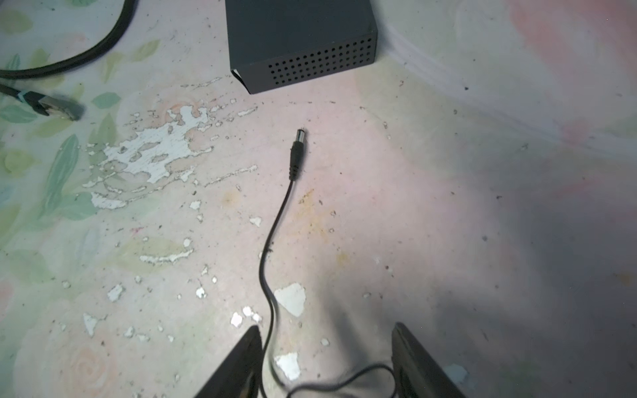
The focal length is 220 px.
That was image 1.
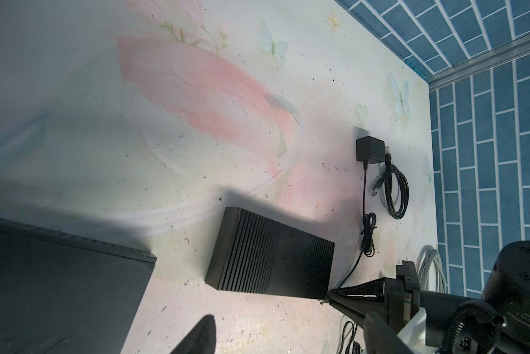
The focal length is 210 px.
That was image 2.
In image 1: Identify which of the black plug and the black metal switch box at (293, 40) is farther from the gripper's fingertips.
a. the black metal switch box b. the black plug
a. the black metal switch box
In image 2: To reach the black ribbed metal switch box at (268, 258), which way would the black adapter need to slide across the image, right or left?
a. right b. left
b. left
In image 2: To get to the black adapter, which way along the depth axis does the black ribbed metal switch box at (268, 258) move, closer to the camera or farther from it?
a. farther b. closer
a. farther
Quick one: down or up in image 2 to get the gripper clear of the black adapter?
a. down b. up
a. down
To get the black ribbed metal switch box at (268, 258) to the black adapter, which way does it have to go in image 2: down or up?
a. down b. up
b. up
